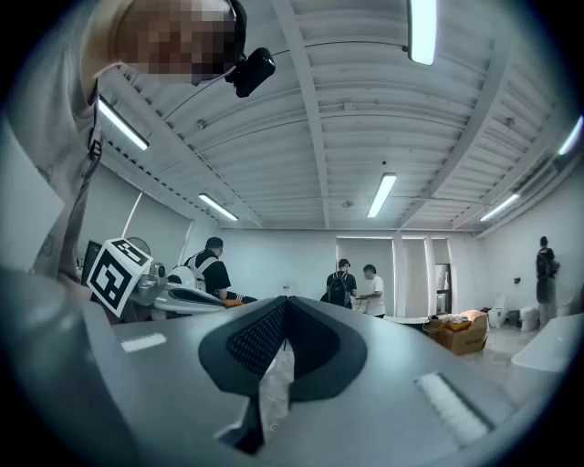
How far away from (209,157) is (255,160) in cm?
73.6

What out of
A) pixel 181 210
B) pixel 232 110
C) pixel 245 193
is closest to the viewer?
pixel 232 110

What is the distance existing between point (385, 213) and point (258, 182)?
275.6 cm

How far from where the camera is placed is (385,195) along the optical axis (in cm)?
169.0

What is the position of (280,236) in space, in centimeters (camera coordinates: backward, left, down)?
(-386.1, 32.8, 19.0)

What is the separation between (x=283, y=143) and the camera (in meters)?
1.526

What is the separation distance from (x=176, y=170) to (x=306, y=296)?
12.733 ft

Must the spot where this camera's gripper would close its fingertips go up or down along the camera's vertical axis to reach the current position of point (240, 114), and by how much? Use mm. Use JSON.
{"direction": "up", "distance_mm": 1286}

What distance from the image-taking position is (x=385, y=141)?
1244mm

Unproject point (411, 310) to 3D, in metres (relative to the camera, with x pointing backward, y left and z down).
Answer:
(-2.362, -2.804, 1.906)

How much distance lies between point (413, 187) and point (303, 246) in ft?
9.028

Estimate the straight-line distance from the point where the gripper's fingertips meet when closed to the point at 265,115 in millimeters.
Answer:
1669

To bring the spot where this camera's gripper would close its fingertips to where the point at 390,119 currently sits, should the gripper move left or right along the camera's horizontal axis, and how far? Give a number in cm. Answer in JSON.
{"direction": "right", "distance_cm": 99.6}

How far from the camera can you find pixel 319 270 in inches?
128.82

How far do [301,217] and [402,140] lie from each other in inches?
103.96

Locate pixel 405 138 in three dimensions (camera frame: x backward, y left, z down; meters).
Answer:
(-1.115, -1.281, -1.039)

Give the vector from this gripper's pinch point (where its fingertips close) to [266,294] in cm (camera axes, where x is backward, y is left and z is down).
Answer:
(-322.3, 64.5, 160.6)

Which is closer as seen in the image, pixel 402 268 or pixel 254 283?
pixel 402 268

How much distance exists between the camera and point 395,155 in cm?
137.1

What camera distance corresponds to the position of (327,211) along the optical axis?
8.917 ft

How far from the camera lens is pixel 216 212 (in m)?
3.792

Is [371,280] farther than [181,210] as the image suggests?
No

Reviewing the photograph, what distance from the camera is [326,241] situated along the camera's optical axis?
3.516 meters

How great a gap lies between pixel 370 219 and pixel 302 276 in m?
2.189

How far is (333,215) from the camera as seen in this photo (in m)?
3.157

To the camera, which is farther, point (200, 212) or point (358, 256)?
point (200, 212)

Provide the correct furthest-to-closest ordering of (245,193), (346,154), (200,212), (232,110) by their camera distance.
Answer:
(200,212) → (245,193) → (346,154) → (232,110)
